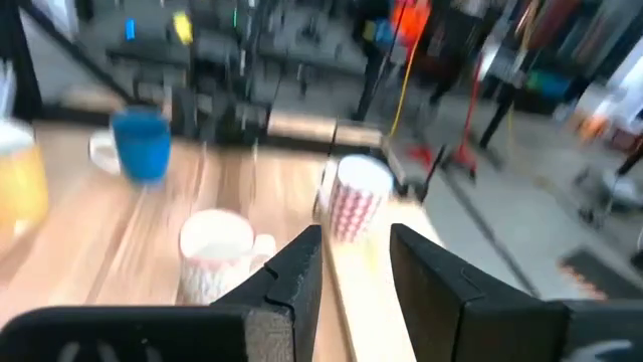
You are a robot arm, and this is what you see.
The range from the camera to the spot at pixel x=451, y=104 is 390.3 centimeters.
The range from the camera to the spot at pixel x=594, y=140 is 419.2 centimeters.
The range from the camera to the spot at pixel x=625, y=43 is 362.3 centimeters.
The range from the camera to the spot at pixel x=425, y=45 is 221.6 centimeters.
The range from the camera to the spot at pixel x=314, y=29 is 109.6 centimeters.
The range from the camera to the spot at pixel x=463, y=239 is 201.0 centimeters.
